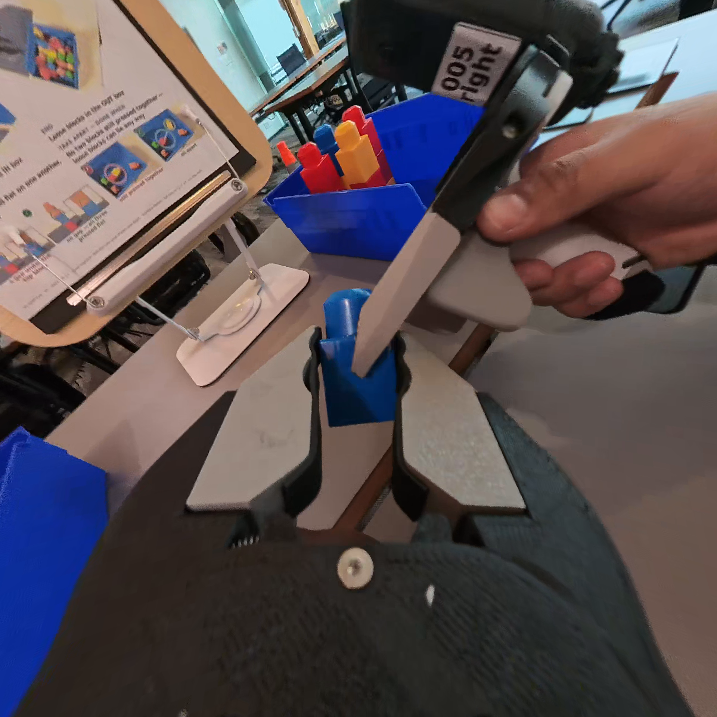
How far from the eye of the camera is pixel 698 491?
0.482ft

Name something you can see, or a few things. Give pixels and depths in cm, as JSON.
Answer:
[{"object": "blue block", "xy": [357, 399], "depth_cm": 12.4}, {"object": "white stand", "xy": [248, 310], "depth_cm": 45.8}, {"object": "instruction board", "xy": [116, 155], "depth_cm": 30.5}, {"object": "blue bin", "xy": [349, 225], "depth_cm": 36.7}]

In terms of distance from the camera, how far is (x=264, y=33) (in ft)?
15.831

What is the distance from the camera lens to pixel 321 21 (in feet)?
16.130

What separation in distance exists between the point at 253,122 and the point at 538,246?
37.3 cm

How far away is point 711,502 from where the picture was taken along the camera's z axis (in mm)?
143

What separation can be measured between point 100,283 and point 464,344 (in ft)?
1.197

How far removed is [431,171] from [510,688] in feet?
1.775

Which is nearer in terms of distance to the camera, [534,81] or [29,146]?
[534,81]

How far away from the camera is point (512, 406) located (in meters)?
0.210

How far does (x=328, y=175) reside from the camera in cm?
38.3

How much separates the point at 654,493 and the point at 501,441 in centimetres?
14.5

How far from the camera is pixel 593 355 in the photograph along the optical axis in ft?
0.677

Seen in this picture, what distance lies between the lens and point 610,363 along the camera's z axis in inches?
7.83

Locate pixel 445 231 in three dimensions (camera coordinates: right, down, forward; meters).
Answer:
(0.031, -0.045, 0.107)

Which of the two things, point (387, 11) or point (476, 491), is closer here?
point (476, 491)

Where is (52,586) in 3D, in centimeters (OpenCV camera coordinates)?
(-23.1, 17.3, 22.7)

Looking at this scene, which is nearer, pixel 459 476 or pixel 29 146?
pixel 459 476
